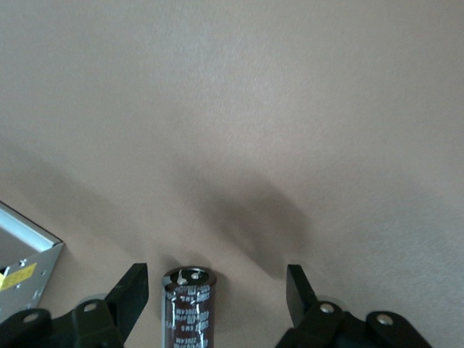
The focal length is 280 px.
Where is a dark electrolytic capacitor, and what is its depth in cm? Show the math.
Location: (187, 319)
Edges: (162, 306), (213, 307)
Span in pixels = √((213 − 162)² + (307 − 306)²) = 51 px
Actual span ≈ 2.7 cm
Depth = focal length × actual span / span in pixels = 280 × 2.7 / 51 = 14.8 cm
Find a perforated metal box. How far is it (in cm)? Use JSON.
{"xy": [30, 249], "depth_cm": 16.8}
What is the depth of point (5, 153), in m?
0.18
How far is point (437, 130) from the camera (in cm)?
13.9
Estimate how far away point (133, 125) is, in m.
0.17
